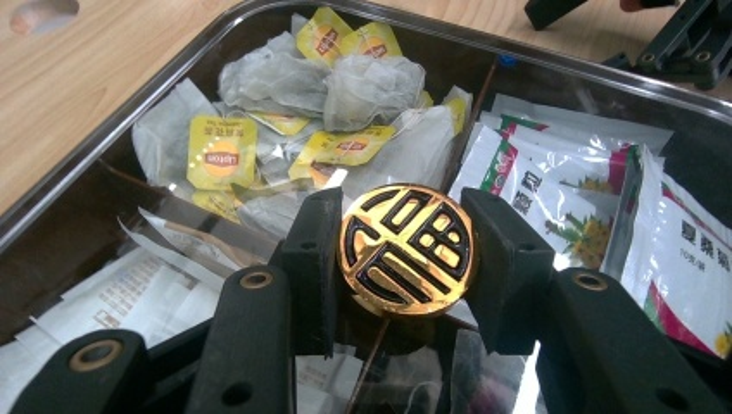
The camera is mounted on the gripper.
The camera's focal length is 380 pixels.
How far does the spot at [28, 335] lie from the point of view of this shot? about 5.3 inches
What's the camera depth reading for the spot at [593, 285]? about 2.7 inches
Which lies at a shorter distance from the camera: the spot at [492, 280] or the spot at [582, 26]? the spot at [492, 280]
For the log: distance between the spot at [593, 285] and the spot at [28, 335]? about 7.1 inches
Who's closer to the camera, the spot at [567, 325] or the spot at [323, 21]? the spot at [567, 325]
The spot at [268, 282]: less than 5 inches from camera? (yes/no) yes
How far would I have to move to get from the spot at [492, 280] to the spot at [268, 282] in a straight line? about 1.8 inches
